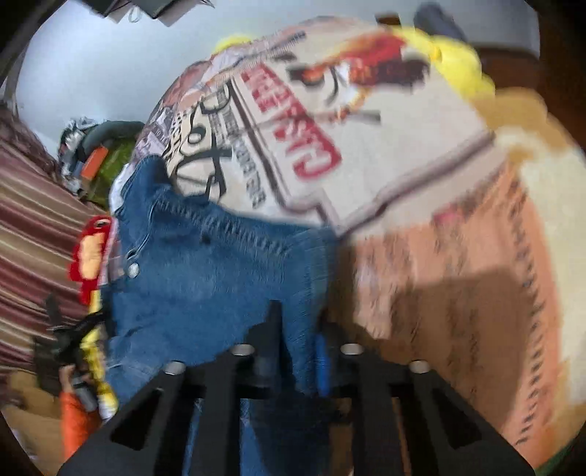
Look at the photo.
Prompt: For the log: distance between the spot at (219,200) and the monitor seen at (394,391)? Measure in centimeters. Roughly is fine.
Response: I can't spot any monitor.

